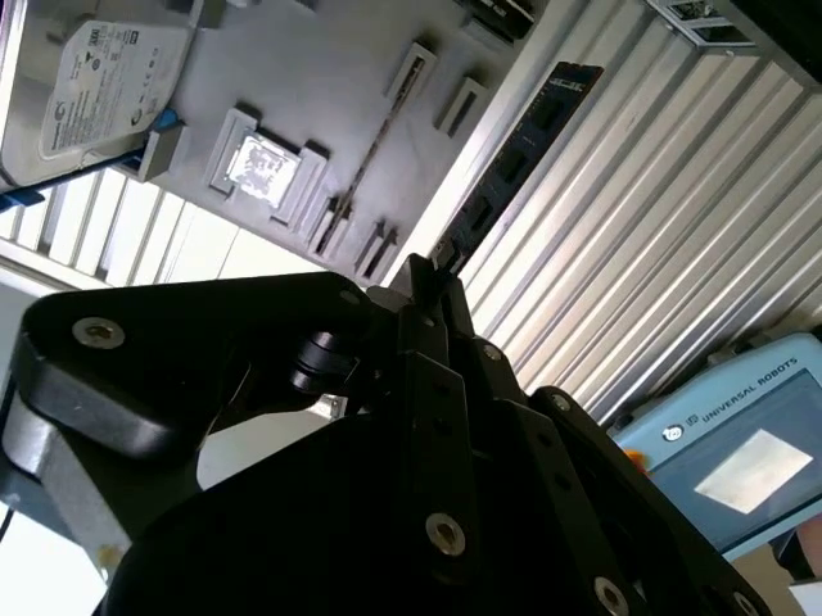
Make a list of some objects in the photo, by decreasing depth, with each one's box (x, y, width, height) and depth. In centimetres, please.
silver CPU chip: [227, 133, 74, 76], 31.7 cm
black plastic part: [433, 63, 169, 210], 13.2 cm

